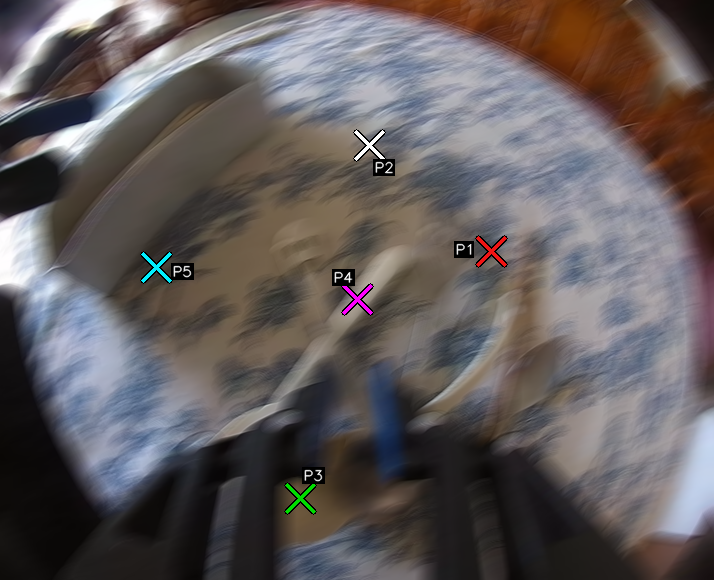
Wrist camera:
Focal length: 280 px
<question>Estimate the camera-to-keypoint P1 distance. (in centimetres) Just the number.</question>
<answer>15.5</answer>
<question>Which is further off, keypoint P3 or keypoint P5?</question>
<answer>keypoint P5</answer>
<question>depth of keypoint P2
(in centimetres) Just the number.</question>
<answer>18.0</answer>
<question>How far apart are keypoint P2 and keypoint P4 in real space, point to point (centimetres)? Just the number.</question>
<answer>12.2</answer>
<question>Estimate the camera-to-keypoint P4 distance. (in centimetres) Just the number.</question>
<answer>13.5</answer>
